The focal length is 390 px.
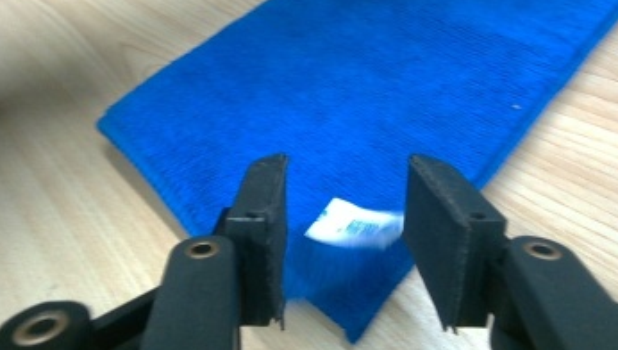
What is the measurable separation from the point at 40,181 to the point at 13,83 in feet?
0.257

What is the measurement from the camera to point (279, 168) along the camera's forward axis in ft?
0.307

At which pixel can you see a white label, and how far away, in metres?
(352,222), 0.147 metres

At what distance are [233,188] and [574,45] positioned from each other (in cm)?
17.2

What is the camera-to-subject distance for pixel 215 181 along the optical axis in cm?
16.2

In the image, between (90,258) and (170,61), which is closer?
(90,258)

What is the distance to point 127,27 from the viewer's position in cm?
23.2

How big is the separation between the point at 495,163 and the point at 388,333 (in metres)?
0.079

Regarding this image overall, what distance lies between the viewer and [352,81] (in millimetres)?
184

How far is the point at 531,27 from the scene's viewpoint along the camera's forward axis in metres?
0.188

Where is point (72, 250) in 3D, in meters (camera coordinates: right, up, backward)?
(-0.096, -0.031, -0.160)

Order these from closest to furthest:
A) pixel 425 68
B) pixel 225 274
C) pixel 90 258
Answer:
pixel 225 274
pixel 90 258
pixel 425 68

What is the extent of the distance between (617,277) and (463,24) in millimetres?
131

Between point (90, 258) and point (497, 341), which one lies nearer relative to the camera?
point (497, 341)

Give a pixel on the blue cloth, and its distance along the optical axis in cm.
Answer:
[400,81], 18.1 cm

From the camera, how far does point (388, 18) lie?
0.665 feet

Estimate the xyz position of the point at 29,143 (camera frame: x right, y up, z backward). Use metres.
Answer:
(-0.138, 0.016, -0.192)

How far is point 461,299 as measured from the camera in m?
0.076

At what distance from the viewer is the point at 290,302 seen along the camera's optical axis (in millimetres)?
139
